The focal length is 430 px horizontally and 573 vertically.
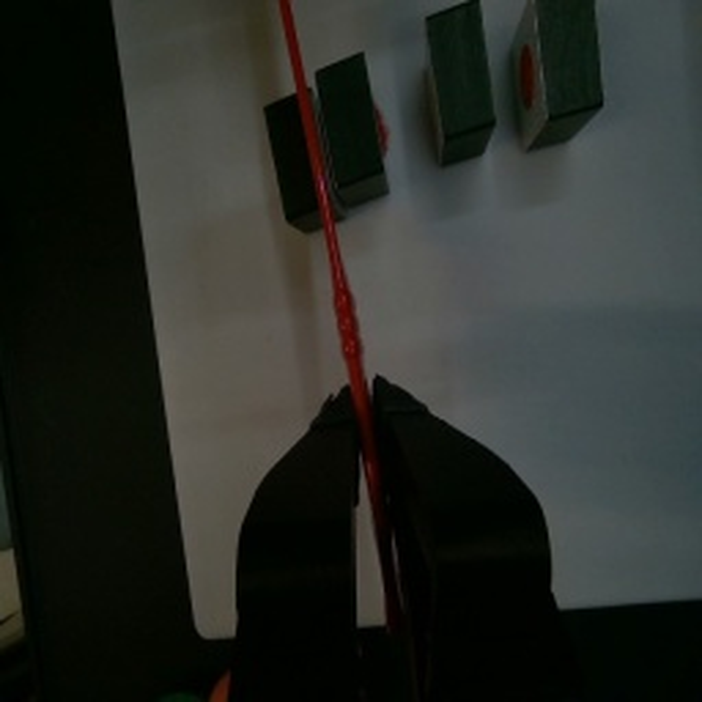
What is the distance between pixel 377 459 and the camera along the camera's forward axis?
4.41 inches

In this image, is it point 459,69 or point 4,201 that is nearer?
point 459,69

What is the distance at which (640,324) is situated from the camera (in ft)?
0.580

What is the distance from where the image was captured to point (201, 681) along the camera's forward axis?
0.713ft

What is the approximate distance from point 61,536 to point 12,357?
74 millimetres

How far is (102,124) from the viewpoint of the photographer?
0.669 feet

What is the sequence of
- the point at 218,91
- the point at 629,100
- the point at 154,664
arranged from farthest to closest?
1. the point at 154,664
2. the point at 218,91
3. the point at 629,100

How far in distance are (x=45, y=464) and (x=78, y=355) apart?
49 mm

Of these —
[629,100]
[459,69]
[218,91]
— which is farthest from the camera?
[218,91]

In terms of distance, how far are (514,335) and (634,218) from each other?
0.060 metres

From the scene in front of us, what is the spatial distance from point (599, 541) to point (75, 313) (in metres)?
0.259

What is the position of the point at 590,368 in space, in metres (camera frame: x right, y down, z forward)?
(0.101, 0.005, 0.181)

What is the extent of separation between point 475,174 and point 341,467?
131 millimetres

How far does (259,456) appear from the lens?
20.4cm

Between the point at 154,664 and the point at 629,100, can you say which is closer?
the point at 629,100

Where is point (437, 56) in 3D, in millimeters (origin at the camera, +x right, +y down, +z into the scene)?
(29, -76, 146)

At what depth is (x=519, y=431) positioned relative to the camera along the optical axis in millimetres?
187

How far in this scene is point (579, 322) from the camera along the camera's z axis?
18.0 centimetres

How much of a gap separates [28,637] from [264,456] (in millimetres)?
157

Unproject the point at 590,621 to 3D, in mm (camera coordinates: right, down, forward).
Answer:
(105, 90, 189)

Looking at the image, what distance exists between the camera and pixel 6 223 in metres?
0.215

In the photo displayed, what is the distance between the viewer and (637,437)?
18.0 cm

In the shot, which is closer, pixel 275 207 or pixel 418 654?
pixel 418 654
